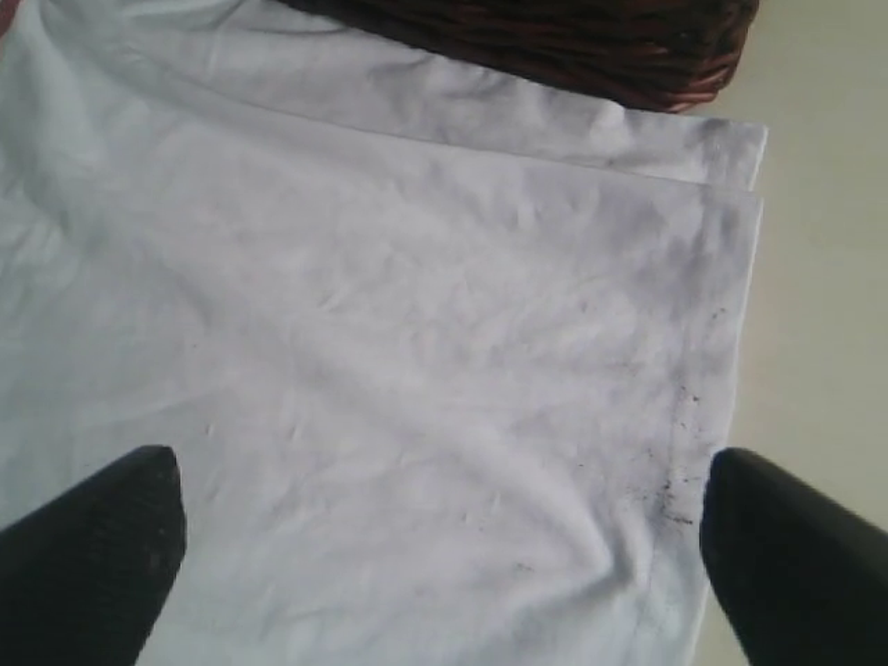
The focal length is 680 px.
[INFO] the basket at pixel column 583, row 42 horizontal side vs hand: right
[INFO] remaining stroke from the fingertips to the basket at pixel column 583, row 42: 9.0 inches
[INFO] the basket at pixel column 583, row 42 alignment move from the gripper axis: right 2.6 inches, up 3.0 inches
